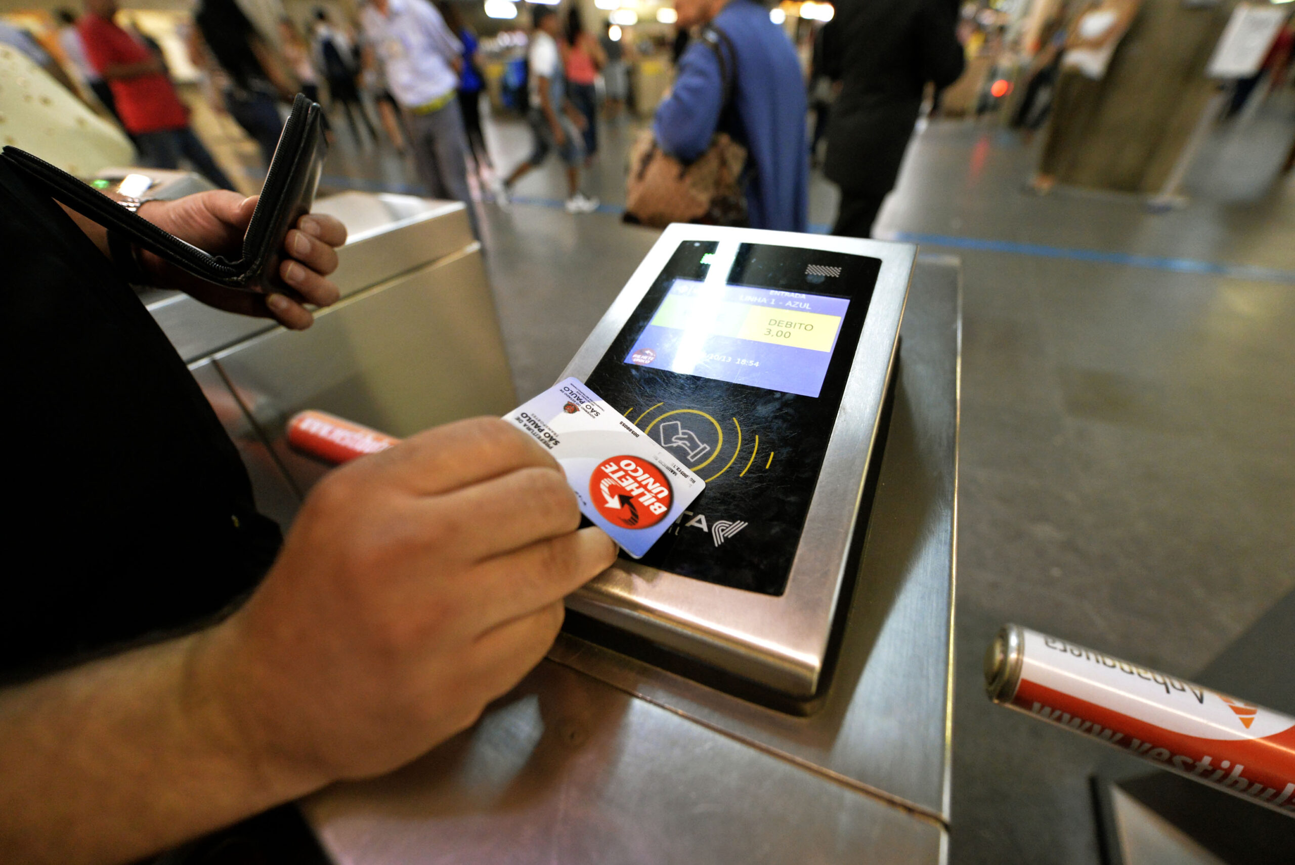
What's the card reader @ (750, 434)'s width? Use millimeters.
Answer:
~153 mm
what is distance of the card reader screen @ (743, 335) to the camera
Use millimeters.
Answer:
~339 mm
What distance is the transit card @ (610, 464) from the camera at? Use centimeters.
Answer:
~29.6 cm
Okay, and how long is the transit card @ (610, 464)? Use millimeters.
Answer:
~85 mm
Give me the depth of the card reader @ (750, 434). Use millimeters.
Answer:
~306 mm
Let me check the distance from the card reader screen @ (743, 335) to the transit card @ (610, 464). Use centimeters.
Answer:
~10.4 cm
